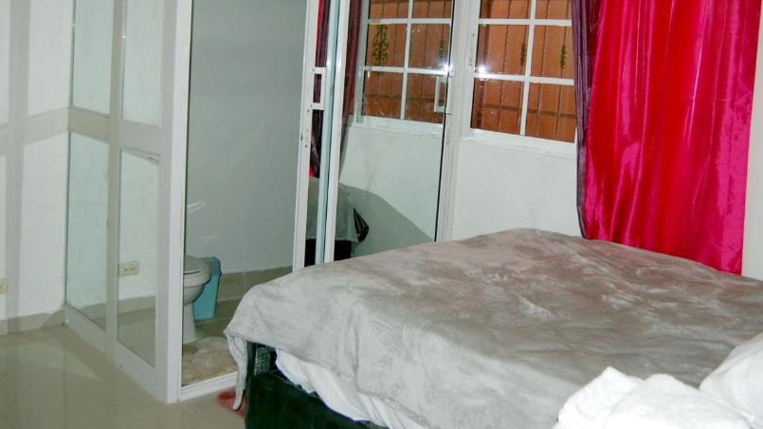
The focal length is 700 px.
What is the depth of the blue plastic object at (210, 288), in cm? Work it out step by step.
Edges: (213, 257), (203, 321)
True size ≈ 33.0 cm
Apparent size = sqrt((213 - 203)^2 + (321 - 257)^2) = 65 px
Depth = focal length * true size / apparent size = 700 * 33.0 / 65 = 355.4 cm
